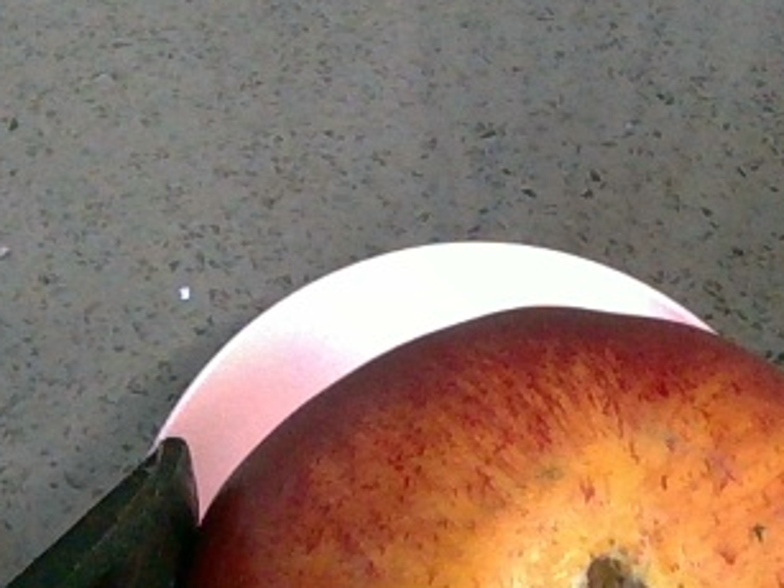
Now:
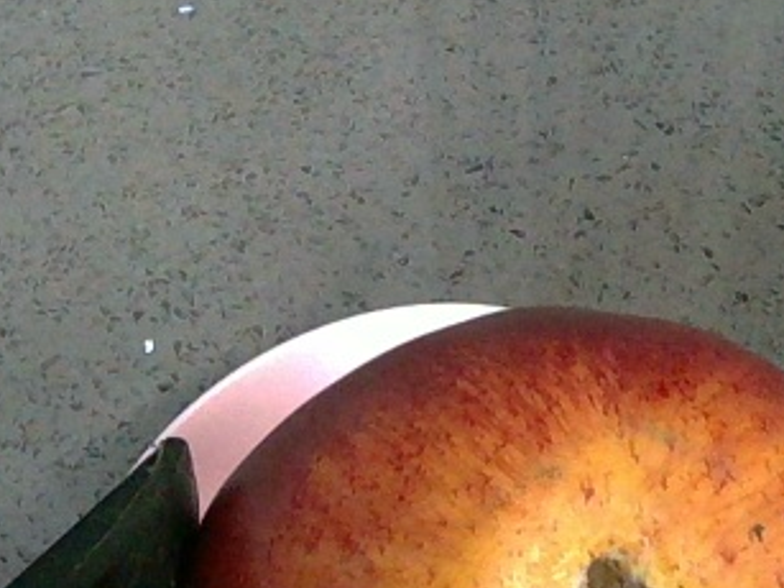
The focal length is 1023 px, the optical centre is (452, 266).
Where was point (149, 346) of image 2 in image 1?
[185, 293]
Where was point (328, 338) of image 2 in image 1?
[365, 273]
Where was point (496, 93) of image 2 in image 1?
[507, 65]
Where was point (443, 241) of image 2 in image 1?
[459, 200]
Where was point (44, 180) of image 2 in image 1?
[81, 142]
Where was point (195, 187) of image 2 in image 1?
[225, 149]
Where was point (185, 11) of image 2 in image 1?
out of view
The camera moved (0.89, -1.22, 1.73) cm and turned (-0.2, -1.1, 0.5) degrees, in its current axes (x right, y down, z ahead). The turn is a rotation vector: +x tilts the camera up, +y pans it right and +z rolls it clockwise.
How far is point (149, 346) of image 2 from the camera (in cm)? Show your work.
In image 1: (185, 293)
Lens distortion: small
With the camera's turn undone = (185, 293) rotated by (0.2, 1.1, -0.5) degrees = (206, 292)
Disparity in x = 206 - 149 = 57 px
Pixels from centre = 206 - 452 = -246 px
Depth = (focal length · move right - pixels from centre · move ahead) / disparity = (1023 · 0.89 - (-246) · 1.73) / 57 = (910.47 - (-425.58)) / 57 = 1336.05 / 57 = 23.4 cm
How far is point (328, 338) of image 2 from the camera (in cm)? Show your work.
In image 1: (365, 273)
Lens distortion: small
With the camera's turn undone = (365, 273) rotated by (0.2, 1.1, -0.5) degrees = (385, 270)
Disparity in y = 270 - 338 = -68 px
Pixels from centre = 270 - 266 = 4 px
Depth = (focal length · move down - pixels from centre · move ahead) / disparity = (1023 · (-1.22) - 4 · 1.73) / (-68) = (-1248.06 - 6.92) / (-68) = -1254.98 / (-68) = 18.5 cm
